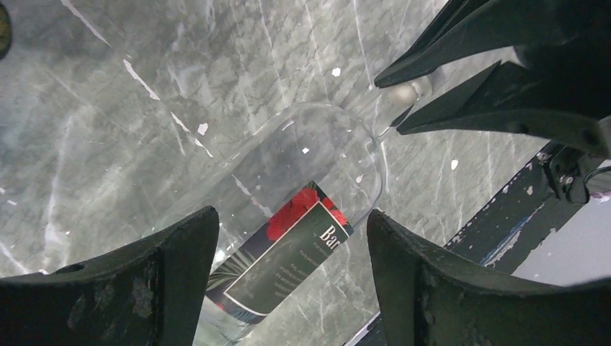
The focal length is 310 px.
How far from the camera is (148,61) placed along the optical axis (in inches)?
7.90

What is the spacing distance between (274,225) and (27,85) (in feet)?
0.557

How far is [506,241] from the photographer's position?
0.369m

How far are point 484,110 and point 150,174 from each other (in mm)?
212

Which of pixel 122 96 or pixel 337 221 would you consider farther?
pixel 122 96

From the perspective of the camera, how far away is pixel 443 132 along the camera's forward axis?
299 millimetres

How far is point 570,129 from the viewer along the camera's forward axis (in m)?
0.127

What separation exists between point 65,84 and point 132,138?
1.88 inches

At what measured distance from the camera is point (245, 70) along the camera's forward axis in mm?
223

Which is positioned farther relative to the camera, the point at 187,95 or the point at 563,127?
the point at 187,95

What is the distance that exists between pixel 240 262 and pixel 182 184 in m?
0.093

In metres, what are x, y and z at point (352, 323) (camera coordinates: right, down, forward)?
(0.049, 0.153, 0.319)

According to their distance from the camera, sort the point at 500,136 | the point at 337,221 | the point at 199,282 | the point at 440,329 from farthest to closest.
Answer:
the point at 500,136
the point at 337,221
the point at 199,282
the point at 440,329

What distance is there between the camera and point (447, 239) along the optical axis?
338mm

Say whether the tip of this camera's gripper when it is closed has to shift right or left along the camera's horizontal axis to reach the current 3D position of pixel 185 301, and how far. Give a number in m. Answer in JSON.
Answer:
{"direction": "left", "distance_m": 0.034}

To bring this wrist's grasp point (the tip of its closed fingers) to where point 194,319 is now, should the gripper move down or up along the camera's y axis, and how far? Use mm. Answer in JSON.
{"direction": "down", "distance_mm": 35}

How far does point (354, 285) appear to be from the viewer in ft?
1.011

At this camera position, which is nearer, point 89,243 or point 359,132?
point 89,243

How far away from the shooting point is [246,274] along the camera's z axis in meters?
0.162

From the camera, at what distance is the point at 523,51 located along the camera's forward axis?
0.158 m

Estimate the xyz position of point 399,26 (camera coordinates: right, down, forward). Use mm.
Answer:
(79, -123, 256)

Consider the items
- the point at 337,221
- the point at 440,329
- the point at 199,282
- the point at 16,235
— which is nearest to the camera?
the point at 440,329

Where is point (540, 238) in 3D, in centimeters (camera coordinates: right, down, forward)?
(30.1, 8.2, 39.1)

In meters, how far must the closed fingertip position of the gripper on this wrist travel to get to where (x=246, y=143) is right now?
0.103

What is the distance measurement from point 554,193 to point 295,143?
0.343 metres

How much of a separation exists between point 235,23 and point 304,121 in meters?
0.085

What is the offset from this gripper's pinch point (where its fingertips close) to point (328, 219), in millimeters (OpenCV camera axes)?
(19, 7, 21)
